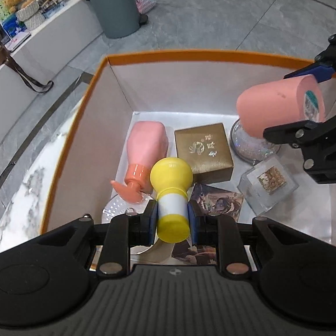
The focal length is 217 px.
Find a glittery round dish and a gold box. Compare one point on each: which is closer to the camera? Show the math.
Glittery round dish: at (248, 144), depth ~ 26.2 cm
Gold box: at (203, 151), depth ~ 23.2 cm
Compare the depths: 23.2 < 26.2
Answer: gold box
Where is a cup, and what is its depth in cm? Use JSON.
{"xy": [275, 107], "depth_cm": 15.4}
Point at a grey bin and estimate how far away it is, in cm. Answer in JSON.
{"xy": [112, 4], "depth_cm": 92.8}
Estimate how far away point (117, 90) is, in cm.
26.6
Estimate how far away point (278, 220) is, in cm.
22.8
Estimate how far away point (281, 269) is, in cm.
5.5
